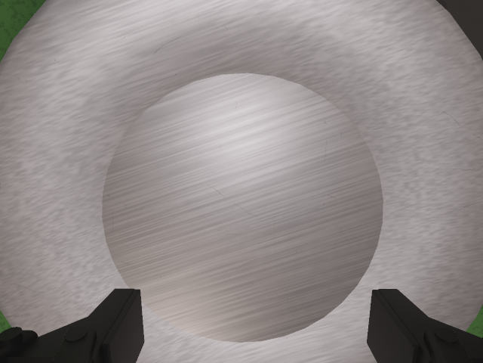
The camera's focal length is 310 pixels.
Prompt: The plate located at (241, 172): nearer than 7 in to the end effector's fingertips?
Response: Yes.

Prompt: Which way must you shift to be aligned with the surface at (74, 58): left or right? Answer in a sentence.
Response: Relative to the end effector, the surface at (74, 58) falls on the left.

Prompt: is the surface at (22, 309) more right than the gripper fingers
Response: No.

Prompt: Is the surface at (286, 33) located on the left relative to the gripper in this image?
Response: No.

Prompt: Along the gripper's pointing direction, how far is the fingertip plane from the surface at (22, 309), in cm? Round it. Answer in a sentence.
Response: The gripper's remaining advance to be level with the surface at (22, 309) is 5 cm.

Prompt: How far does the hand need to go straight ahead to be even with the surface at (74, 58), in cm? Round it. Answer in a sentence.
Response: In the gripper's forward direction, the gap from the tips to the surface at (74, 58) measures 6 cm.

